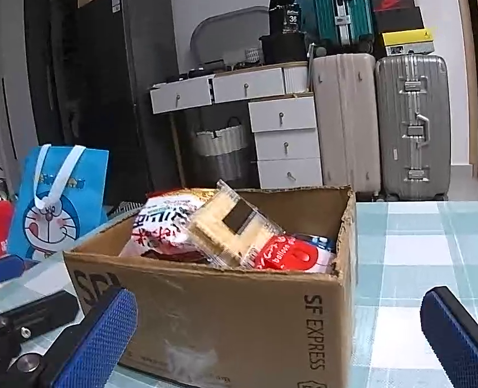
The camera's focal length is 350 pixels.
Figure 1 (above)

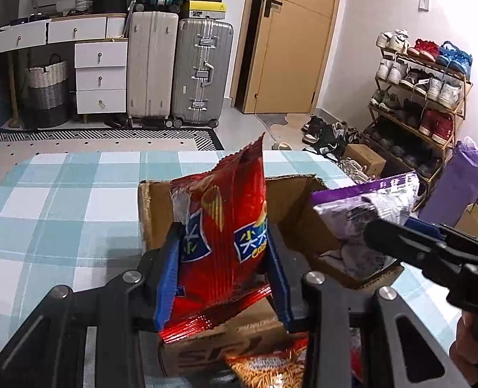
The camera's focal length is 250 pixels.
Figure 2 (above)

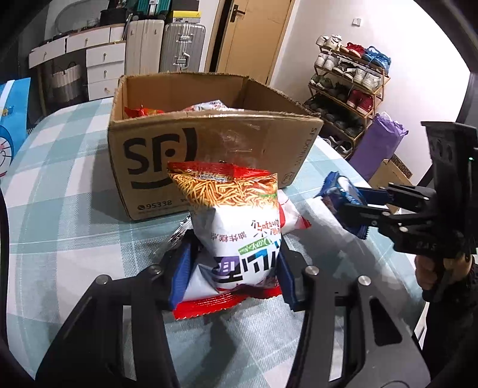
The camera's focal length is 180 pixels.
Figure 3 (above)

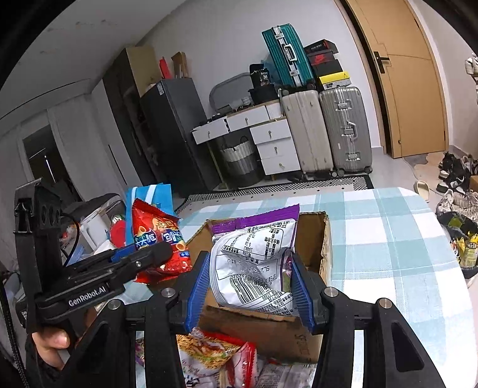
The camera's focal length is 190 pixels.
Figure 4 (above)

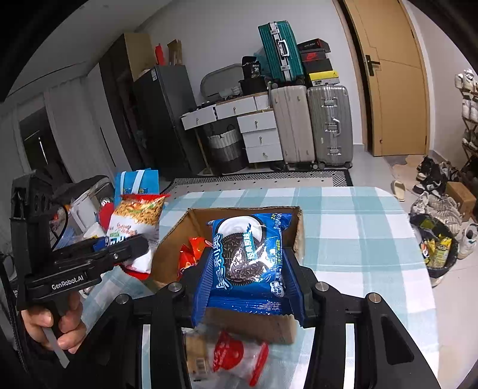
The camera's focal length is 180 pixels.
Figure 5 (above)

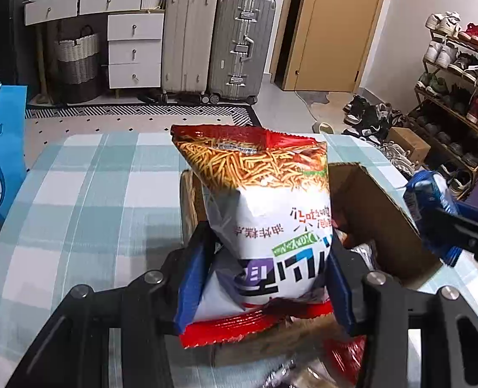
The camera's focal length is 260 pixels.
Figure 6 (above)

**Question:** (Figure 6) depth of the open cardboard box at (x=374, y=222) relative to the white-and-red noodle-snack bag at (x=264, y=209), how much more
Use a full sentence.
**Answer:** Relative to the white-and-red noodle-snack bag at (x=264, y=209), the open cardboard box at (x=374, y=222) is further back by 24.5 centimeters.

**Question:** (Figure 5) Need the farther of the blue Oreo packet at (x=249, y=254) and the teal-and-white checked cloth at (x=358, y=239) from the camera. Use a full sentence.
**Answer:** Between the blue Oreo packet at (x=249, y=254) and the teal-and-white checked cloth at (x=358, y=239), the object deeper in the scene is the teal-and-white checked cloth.

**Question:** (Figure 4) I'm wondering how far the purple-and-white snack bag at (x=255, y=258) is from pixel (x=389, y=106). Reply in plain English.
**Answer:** Straight-line distance, pixel (x=389, y=106) to the purple-and-white snack bag at (x=255, y=258): 216.7 centimeters.

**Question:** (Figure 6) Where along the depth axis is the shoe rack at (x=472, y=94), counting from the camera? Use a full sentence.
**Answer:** Measured from the camera, the shoe rack at (x=472, y=94) is 135.0 centimeters away.

